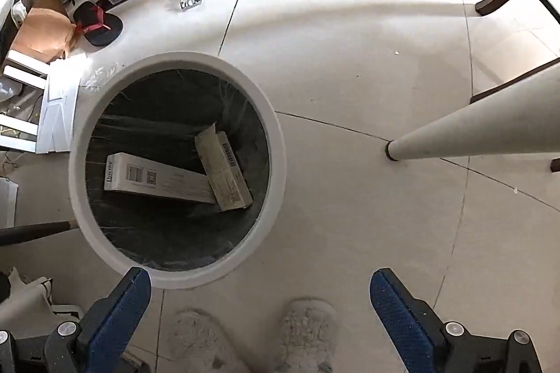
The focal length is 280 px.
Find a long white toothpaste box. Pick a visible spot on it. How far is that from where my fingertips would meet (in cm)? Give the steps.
Where the fingertips would meet: at (261, 267), depth ≈ 12.9 cm
Long white toothpaste box: at (129, 172), depth ≈ 30.9 cm
Forward = object depth - fingertip depth = 30.9 - 12.9 = 18.0 cm
Right of the fingertips ≈ -15.8 cm
Down from the fingertips ≈ -5.9 cm
Straight-line distance = √(forward² + right² + down²) = √(18.0² + (-15.8)² + (-5.9)²) = 24.7 cm
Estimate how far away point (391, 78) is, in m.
0.49
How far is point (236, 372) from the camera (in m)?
0.45
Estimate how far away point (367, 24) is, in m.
0.49
